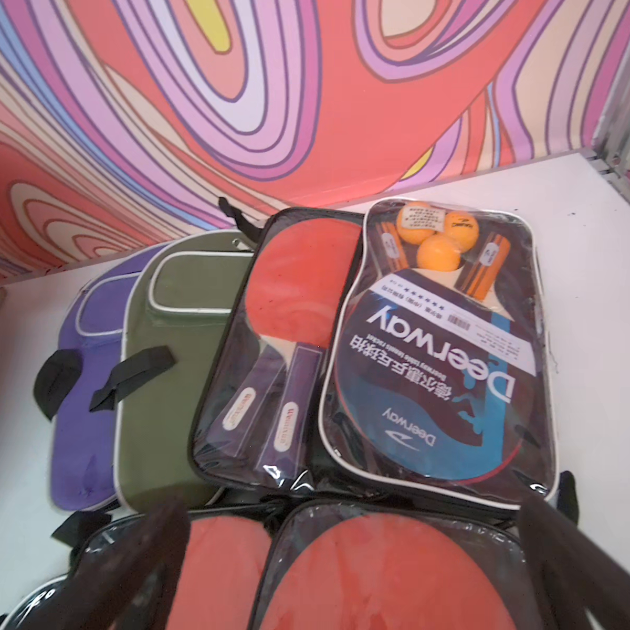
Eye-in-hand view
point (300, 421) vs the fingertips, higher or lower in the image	higher
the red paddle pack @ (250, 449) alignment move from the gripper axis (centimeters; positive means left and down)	(7.4, 10.8)
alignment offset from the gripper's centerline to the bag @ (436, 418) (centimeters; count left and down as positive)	(-5.8, 8.4)
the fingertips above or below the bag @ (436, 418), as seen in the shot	below
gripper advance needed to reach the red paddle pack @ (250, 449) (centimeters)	12.5
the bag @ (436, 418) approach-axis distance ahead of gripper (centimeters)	13.0
